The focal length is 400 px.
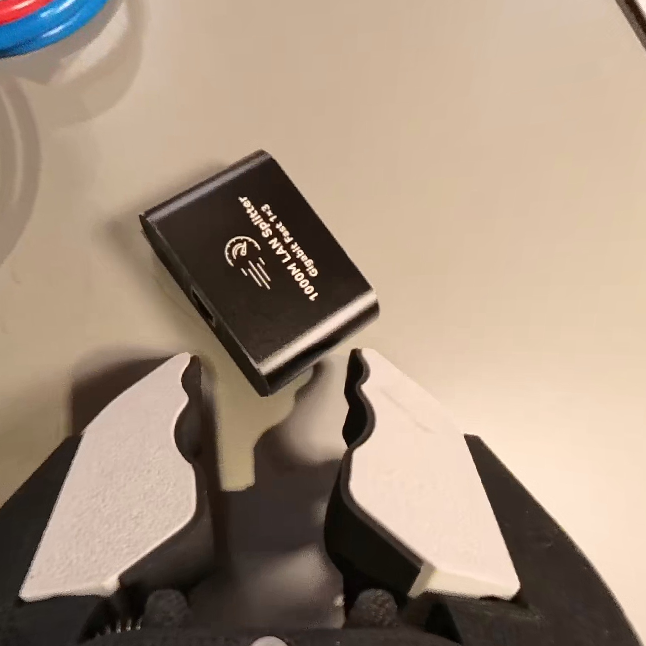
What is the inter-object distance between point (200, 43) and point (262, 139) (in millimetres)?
51

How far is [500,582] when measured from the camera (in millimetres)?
60

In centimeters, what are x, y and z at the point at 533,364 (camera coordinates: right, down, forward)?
(8.6, 2.0, 18.0)

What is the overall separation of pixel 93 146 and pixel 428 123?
14.5cm

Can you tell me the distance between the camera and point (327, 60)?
204 millimetres

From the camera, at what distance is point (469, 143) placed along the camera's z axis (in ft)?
0.69

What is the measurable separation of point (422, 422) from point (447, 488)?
0.81 inches

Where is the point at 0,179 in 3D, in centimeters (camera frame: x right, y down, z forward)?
(-11.9, -5.1, 14.5)

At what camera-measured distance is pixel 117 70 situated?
173 millimetres

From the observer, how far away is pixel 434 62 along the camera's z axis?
220mm

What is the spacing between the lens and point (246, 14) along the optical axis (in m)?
0.20

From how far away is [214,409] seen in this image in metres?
0.14

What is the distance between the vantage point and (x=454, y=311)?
0.18m

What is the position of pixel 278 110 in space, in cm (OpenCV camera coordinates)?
(-2.1, -8.8, 18.8)

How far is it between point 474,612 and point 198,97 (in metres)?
0.20

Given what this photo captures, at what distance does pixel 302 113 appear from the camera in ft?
0.63
